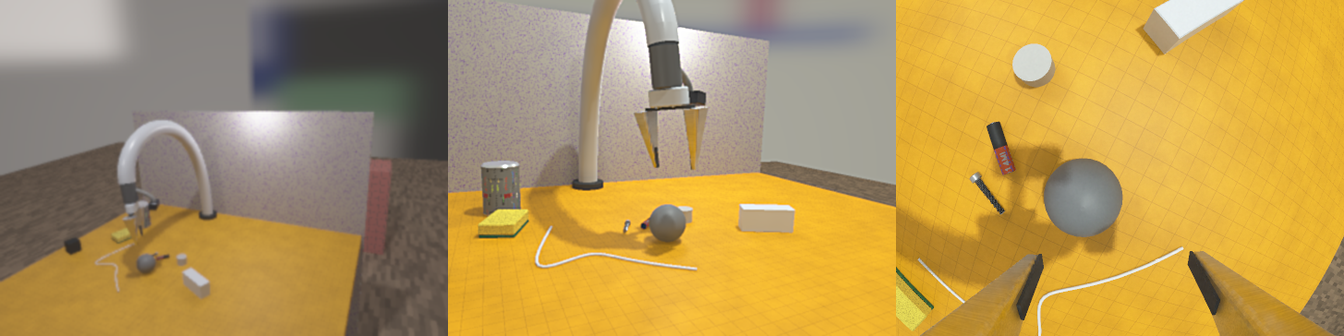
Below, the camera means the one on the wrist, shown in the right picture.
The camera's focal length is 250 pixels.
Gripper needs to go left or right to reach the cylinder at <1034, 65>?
Easy: left.

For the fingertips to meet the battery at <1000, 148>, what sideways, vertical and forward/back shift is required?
Approximately 0.103 m left, 0.038 m up and 0.118 m forward.

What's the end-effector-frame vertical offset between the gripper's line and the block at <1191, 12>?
Looks like 0.162 m up.

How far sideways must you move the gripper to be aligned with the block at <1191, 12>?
Around 0.071 m right.

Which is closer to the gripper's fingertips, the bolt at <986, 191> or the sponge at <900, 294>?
The bolt is closer.

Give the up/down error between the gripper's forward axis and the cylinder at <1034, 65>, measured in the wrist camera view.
Move 0.111 m up.

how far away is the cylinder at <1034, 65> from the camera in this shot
Roughly 0.197 m.

